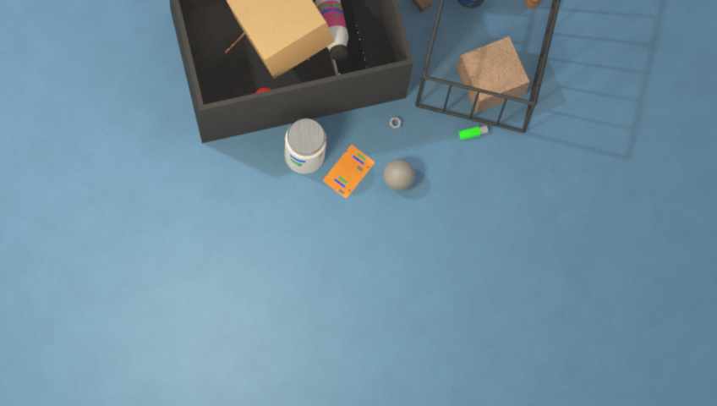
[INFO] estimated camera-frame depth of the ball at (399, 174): 464cm.
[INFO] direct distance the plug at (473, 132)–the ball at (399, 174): 17cm.
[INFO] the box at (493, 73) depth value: 467cm.
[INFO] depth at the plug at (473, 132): 471cm.
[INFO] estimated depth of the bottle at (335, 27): 459cm.
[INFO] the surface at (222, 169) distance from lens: 469cm.
